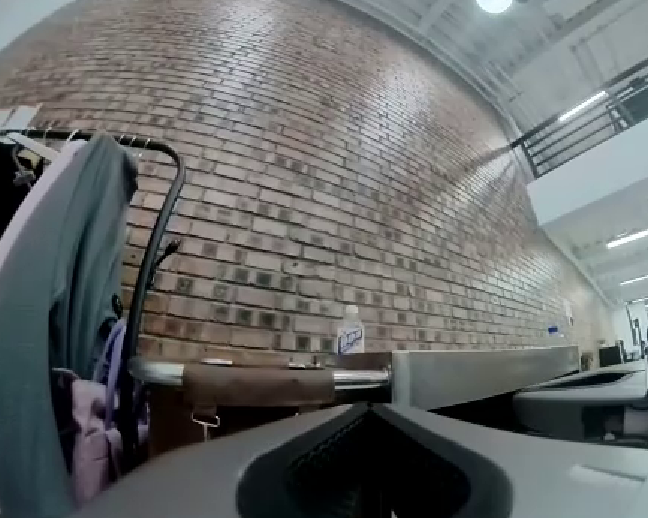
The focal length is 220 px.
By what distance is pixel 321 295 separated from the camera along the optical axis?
0.736 m

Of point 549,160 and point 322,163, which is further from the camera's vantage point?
point 549,160

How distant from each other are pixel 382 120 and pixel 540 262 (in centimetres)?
198.0

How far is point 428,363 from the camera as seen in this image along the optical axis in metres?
0.248

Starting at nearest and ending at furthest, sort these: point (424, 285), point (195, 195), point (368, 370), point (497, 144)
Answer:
point (368, 370)
point (195, 195)
point (424, 285)
point (497, 144)

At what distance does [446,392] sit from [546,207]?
3060 millimetres

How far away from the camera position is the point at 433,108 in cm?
170.4

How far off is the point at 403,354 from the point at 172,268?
65.8cm

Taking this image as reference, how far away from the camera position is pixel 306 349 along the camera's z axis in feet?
2.148

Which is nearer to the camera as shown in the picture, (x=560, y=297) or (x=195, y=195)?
(x=195, y=195)

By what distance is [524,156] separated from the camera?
2.591 meters

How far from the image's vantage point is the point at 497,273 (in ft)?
3.896

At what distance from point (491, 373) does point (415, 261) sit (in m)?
0.712

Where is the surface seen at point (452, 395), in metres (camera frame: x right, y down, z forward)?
(0.169, 0.184, 0.236)

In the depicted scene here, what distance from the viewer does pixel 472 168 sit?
1.556 meters

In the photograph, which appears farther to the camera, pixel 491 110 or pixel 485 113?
pixel 491 110

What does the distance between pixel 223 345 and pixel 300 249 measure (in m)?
0.380

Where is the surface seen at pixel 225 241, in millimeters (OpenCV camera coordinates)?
(-305, -57, 700)

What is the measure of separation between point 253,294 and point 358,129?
991 millimetres

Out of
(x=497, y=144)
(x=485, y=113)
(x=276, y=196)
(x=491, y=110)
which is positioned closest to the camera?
(x=276, y=196)

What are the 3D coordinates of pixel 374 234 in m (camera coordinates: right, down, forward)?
(0.205, -0.104, 0.912)

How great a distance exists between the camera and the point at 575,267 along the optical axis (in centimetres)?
238.1

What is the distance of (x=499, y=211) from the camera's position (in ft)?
4.925
